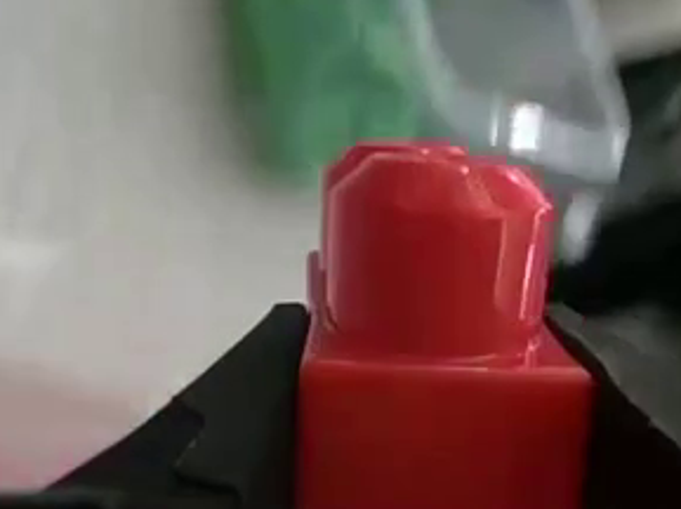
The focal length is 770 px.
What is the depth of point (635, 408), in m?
0.075
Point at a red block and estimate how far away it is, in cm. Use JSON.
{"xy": [441, 385], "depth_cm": 8.0}
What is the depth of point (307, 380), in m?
0.080
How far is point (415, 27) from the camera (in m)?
0.344
